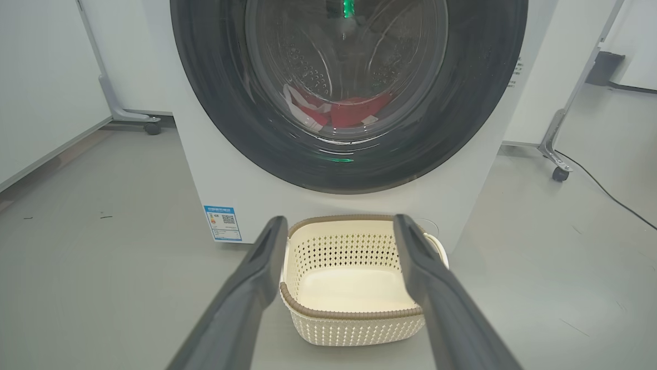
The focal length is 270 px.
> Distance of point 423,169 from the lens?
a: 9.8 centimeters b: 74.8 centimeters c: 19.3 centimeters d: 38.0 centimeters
d
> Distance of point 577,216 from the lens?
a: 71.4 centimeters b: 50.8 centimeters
a
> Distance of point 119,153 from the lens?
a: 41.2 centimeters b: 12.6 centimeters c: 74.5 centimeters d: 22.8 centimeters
c
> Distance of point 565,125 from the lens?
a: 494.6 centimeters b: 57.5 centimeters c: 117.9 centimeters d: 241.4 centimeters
c
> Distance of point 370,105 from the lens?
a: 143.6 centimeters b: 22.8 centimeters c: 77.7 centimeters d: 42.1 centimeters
d
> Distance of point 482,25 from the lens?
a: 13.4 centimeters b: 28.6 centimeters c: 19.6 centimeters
b
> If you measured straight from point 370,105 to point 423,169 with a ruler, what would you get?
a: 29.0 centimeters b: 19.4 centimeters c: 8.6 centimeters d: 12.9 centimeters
d
